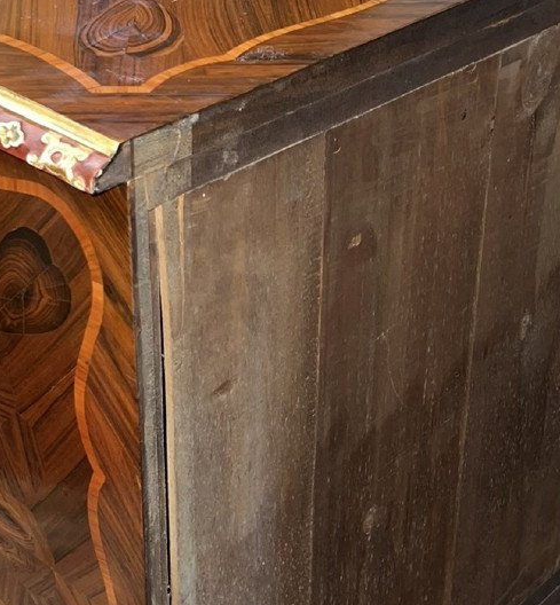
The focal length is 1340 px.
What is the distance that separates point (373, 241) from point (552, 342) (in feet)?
1.13

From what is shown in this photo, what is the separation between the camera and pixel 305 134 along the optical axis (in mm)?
831

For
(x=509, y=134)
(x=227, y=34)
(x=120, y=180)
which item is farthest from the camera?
(x=509, y=134)

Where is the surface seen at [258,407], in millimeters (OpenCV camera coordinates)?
(-14, 70, 891)

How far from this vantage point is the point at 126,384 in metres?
0.80

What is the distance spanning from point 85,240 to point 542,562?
782 mm

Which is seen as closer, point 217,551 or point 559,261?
point 217,551

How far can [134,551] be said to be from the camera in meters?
0.86

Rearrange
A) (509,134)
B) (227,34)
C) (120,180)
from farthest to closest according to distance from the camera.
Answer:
(509,134), (227,34), (120,180)

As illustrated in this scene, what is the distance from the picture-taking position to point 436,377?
1073mm

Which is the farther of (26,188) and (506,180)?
(506,180)

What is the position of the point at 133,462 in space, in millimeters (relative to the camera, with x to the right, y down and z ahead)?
(-91, 99, 822)

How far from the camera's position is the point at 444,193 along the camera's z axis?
0.98 metres

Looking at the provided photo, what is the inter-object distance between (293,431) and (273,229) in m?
0.17

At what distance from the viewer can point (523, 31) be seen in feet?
3.27

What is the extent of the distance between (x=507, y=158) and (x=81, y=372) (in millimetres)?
389

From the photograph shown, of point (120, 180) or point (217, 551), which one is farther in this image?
point (217, 551)

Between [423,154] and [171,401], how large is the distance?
0.86 feet

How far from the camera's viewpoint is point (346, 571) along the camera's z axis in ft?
3.50

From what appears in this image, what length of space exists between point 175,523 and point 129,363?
0.13 m

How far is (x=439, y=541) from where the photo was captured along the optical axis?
1.19m

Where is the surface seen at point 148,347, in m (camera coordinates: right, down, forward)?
(-0.08, 0.03, 0.79)

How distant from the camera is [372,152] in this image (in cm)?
89
